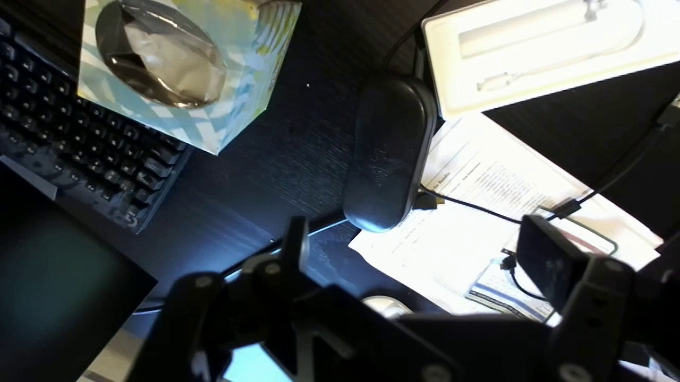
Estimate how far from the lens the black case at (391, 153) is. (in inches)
14.9 inches.
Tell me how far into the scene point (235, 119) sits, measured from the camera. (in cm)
Close to 30.5 centimeters.
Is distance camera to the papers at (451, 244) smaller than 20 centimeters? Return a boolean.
false
